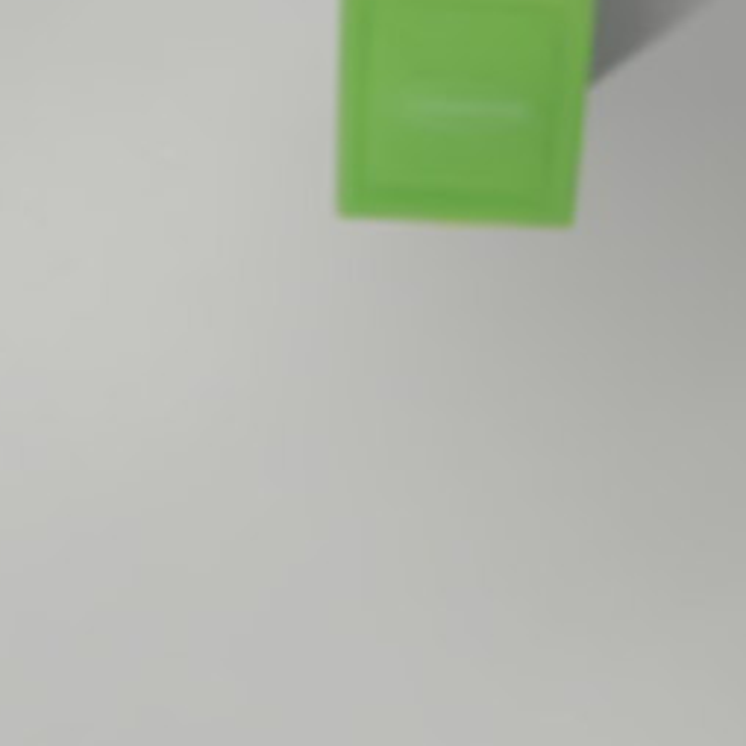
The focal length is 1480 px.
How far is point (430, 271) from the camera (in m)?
0.446
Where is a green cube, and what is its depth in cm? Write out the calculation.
Pixel: (465, 22)
Endpoints: (344, 70), (588, 80)
Size in pixels = √((588 - 344)² + (80 - 70)²) = 244 px
Real size ≈ 5.3 cm
Distance = focal length · real size / size in pixels = 1480 · 5.3 / 244 = 32.1 cm
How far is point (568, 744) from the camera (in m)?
0.496
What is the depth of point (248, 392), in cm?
45.9
